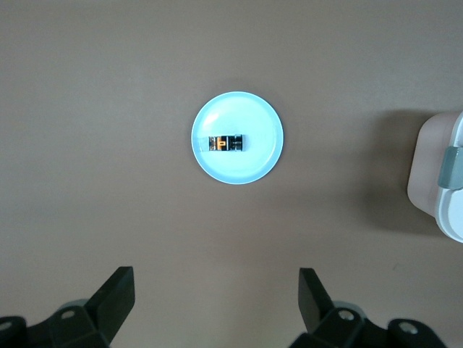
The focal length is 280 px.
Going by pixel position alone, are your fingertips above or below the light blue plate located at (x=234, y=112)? Below
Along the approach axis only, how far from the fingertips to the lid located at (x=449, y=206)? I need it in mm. 272mm
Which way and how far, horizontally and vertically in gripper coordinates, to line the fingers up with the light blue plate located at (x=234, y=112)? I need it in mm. Right: 10mm; up: 156mm
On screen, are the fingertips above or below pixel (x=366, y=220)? Below
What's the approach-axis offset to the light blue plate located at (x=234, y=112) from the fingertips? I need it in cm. 42.1cm
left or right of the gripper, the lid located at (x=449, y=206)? Right
